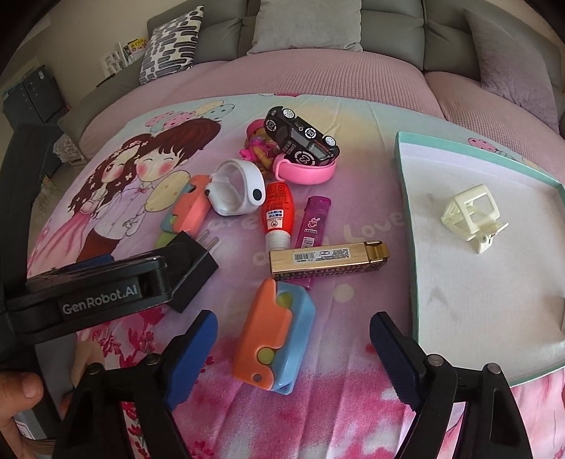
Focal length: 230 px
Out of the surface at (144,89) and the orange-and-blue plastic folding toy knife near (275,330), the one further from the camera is the surface at (144,89).
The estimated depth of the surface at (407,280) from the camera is 14.5 cm.
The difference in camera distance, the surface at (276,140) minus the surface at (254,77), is -26.0 cm.
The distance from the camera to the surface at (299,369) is 12.3 cm.
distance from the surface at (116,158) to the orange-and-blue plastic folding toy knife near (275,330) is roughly 42.0 cm
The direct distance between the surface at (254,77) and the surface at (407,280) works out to 53.1 cm.
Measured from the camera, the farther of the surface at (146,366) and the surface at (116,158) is the surface at (116,158).
